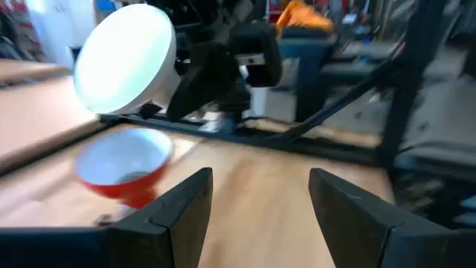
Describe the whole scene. Two dark gripper fingers reach in from the bottom edge over a light wooden surface. On the left, a black mechanical device with a white, rounded object hangs above a red object with a pale top. Behind the surface are dark frame bars and a cluttered, out-of-focus background with a patch of orange near the top.
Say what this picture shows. A blurry view past two dark gripper fingers shows a light wooden surface with a red object with a pale top on it, and a black mechanical device holding a white, rounded object above.
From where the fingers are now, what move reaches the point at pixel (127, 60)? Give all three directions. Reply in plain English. Expressed in the hand's own frame, the displacement to the point at pixel (127, 60) is 98 mm to the left, 47 mm up and 98 mm forward.
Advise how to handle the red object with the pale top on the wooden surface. Close the gripper gently around its sides and keep it upright while lifting.
